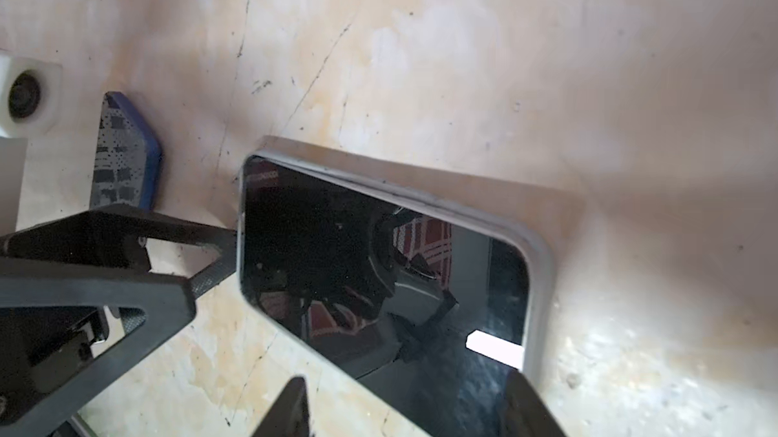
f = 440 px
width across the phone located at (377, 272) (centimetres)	8
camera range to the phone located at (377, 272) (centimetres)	17
